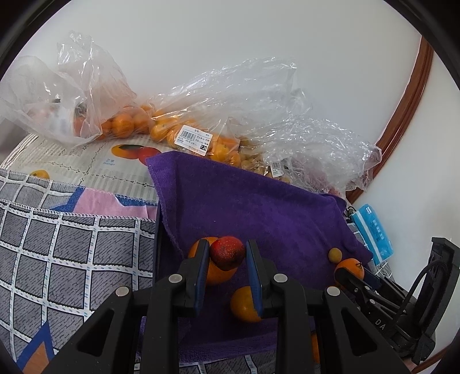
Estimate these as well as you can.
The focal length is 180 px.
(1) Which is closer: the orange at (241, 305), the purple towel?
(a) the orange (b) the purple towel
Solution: (a) the orange
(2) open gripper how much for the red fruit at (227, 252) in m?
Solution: 0.023 m.
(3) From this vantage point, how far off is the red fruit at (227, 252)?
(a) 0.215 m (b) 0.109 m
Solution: (b) 0.109 m
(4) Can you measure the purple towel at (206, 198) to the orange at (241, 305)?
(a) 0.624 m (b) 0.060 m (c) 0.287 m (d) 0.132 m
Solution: (d) 0.132 m
